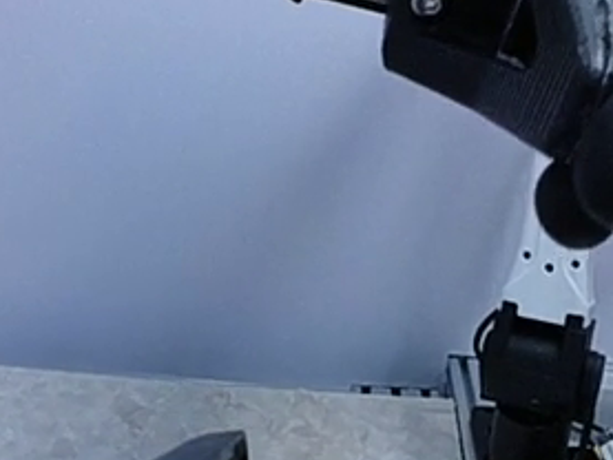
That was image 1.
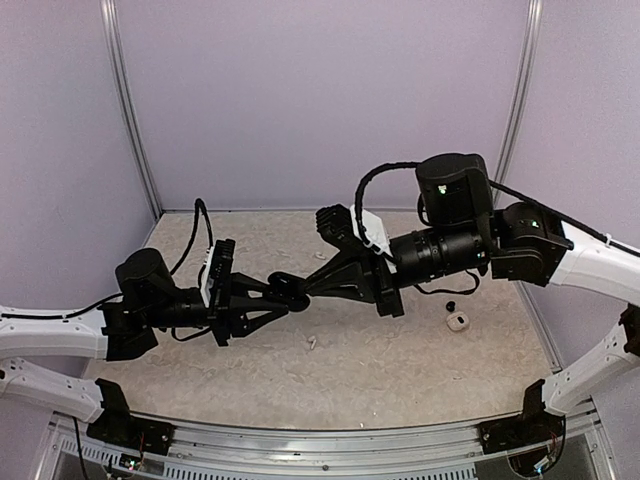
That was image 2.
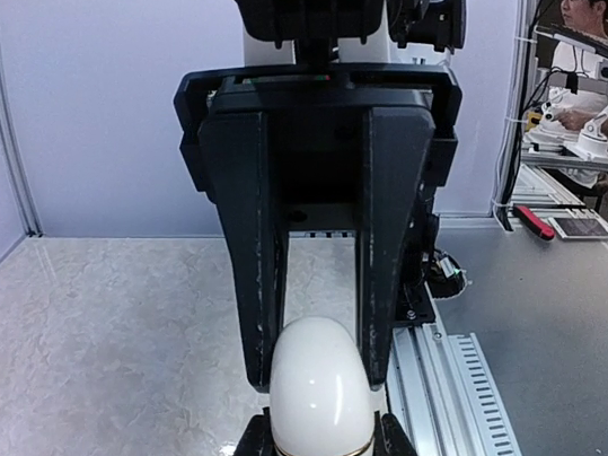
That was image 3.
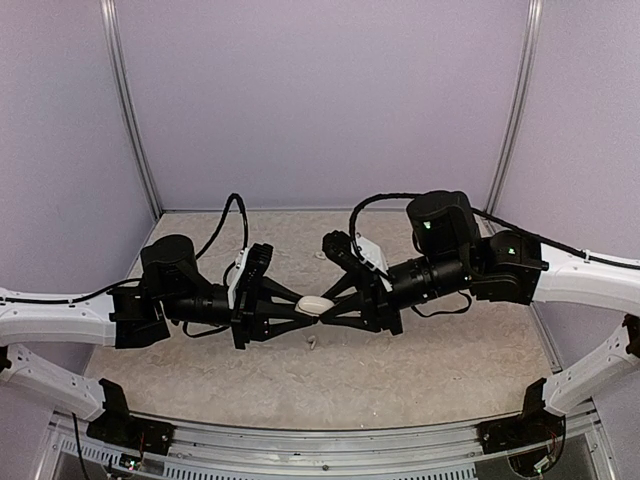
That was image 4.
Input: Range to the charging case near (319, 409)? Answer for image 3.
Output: Around 7.3 cm.
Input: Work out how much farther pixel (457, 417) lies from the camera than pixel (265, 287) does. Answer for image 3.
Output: Just about 26.2 cm.
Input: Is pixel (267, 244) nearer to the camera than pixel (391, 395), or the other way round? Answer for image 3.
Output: Pixel (267, 244) is closer.
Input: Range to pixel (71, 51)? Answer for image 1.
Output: Roughly 73.7 cm from the viewpoint.
